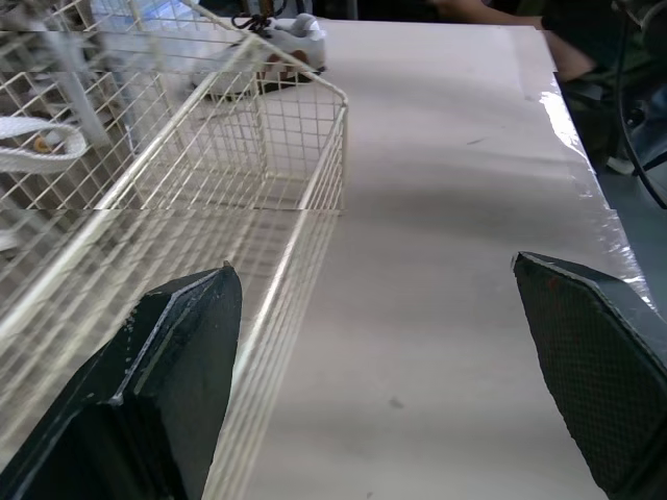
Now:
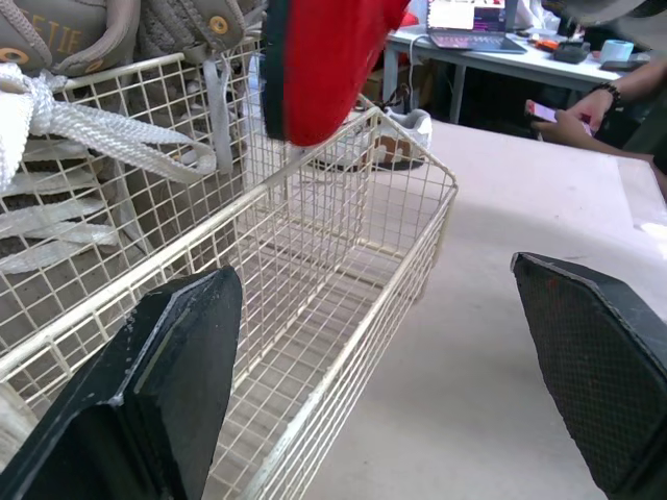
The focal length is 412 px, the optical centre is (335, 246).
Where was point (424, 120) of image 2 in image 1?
[312, 25]
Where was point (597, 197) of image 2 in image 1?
[493, 73]
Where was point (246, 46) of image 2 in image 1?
out of view
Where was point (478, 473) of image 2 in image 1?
[409, 360]
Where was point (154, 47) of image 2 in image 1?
out of view
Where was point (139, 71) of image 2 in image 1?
out of view
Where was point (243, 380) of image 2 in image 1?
hidden
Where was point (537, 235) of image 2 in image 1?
[440, 126]
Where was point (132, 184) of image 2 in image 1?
[1, 181]
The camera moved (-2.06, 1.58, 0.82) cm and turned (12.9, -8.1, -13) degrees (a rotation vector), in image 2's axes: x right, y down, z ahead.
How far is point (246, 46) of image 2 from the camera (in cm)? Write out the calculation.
Same point in image 1: out of view, so can't triangulate
Depth ≈ 23.6 cm
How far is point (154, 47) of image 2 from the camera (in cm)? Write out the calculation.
Same point in image 1: out of view, so can't triangulate
Depth ≈ 20.3 cm
